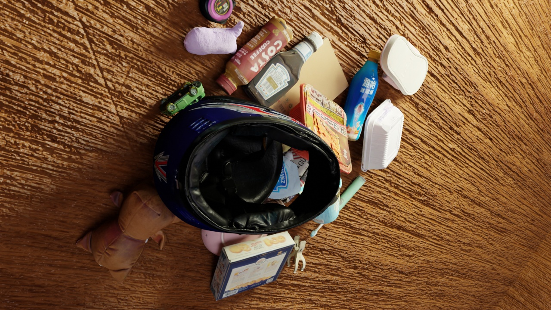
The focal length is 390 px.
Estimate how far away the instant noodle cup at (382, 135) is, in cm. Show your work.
Endpoints: (386, 99), (377, 169)
Actual size ≈ 18.6 cm
Size in the image = √((386 − 377)² + (169 − 99)²) = 71 px
Distance from the camera = focal length × actual size / size in the image = 390 × 18.6 / 71 = 102.2 cm
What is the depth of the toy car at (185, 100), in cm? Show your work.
Endpoints: (162, 113), (202, 84)
Actual size ≈ 9.3 cm
Size in the image = √((202 − 162)² + (113 − 84)²) = 49 px
Distance from the camera = focal length × actual size / size in the image = 390 × 9.3 / 49 = 74.0 cm
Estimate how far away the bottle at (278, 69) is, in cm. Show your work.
Endpoints: (253, 100), (319, 34)
Actual size ≈ 19.6 cm
Size in the image = √((319 − 253)² + (100 − 34)²) = 93 px
Distance from the camera = focal length × actual size / size in the image = 390 × 19.6 / 93 = 82.2 cm
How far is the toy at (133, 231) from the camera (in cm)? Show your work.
Endpoints: (158, 194), (97, 263)
Actual size ≈ 18.0 cm
Size in the image = √((158 − 97)² + (263 − 194)²) = 92 px
Distance from the camera = focal length × actual size / size in the image = 390 × 18.0 / 92 = 76.3 cm
